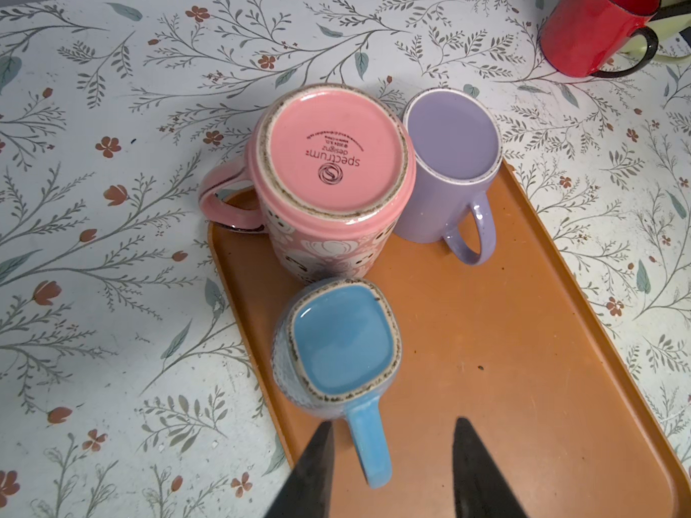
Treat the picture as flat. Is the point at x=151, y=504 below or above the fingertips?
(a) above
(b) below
b
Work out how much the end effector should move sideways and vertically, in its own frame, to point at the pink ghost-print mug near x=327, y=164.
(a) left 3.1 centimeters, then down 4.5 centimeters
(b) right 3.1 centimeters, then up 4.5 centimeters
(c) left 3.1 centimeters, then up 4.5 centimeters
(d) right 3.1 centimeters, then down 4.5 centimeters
c
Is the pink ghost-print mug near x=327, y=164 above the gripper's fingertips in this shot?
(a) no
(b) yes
b
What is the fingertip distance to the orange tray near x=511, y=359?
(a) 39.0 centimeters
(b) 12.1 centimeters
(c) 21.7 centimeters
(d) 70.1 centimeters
c
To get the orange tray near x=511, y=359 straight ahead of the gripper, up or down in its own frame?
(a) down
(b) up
a
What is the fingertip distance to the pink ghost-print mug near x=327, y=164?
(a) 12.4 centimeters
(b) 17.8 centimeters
a
